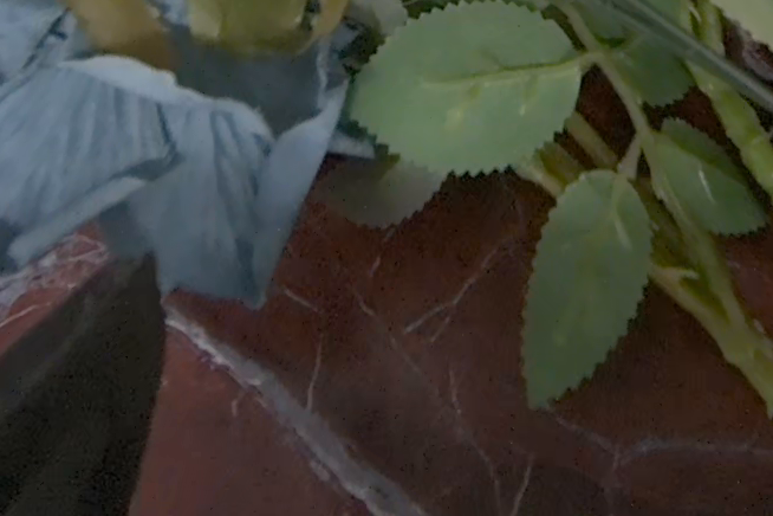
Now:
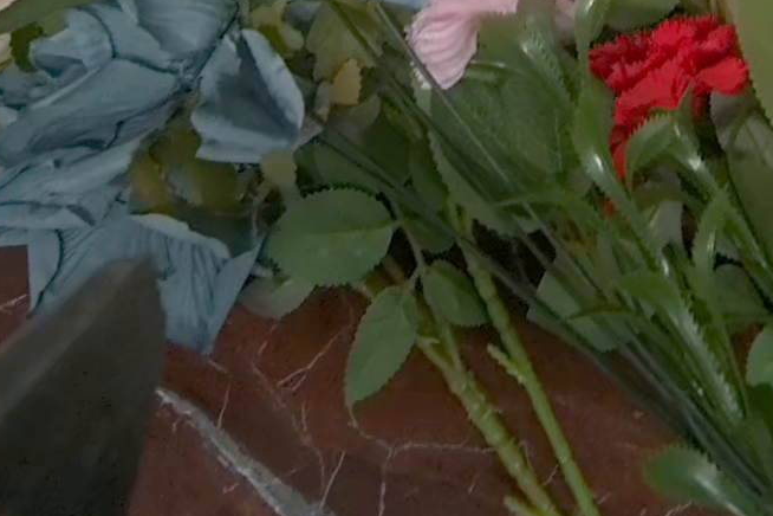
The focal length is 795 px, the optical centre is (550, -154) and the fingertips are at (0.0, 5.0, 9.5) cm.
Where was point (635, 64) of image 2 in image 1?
out of view
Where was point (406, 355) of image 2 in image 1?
[635, 304]
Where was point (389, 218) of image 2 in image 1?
[572, 49]
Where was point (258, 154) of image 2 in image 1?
out of view
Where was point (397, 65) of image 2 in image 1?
out of view
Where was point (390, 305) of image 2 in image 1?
[594, 208]
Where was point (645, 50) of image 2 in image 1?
out of view
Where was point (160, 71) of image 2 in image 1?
out of view
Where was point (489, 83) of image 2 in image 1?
out of view
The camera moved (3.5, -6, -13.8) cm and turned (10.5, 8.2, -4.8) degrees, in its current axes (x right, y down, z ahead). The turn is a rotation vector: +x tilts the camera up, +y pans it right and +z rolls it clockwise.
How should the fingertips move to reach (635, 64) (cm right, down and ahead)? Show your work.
Match in image 1: out of view, so can't triangulate
Depth ≈ 25.3 cm
Right of the camera ≈ 2.7 cm
Down from the camera ≈ 6.5 cm
Offset = (right, down, depth) - fingertips = (2.7, 6.5, 25.3) - (0.0, 5.0, 9.5) = (2.7, 1.5, 15.8) cm
Between the fingers? no
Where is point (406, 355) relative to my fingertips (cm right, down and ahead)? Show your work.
Match in image 1: (635, 304)
Lens distortion: small, but non-square pixels can throw off triangulation
Depth ≈ 24.5 cm
Right of the camera ≈ -4.5 cm
Down from the camera ≈ 14.7 cm
Offset = (right, down, depth) - fingertips = (-4.5, 14.7, 24.5) - (0.0, 5.0, 9.5) = (-4.5, 9.7, 15.0) cm
Between the fingers? no
